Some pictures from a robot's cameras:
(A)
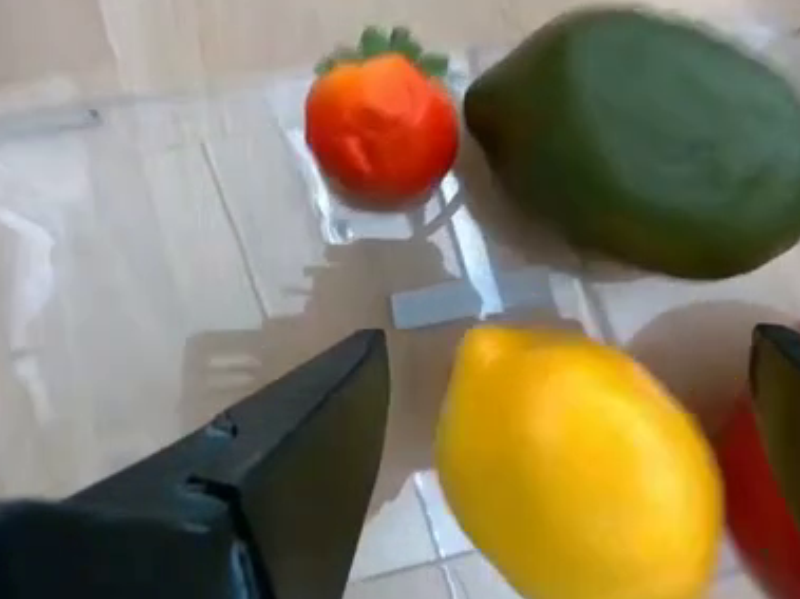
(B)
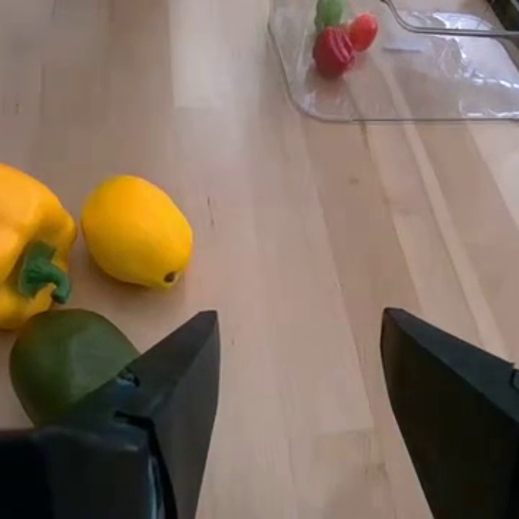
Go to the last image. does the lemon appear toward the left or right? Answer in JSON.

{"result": "left"}

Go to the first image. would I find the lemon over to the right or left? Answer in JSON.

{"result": "right"}

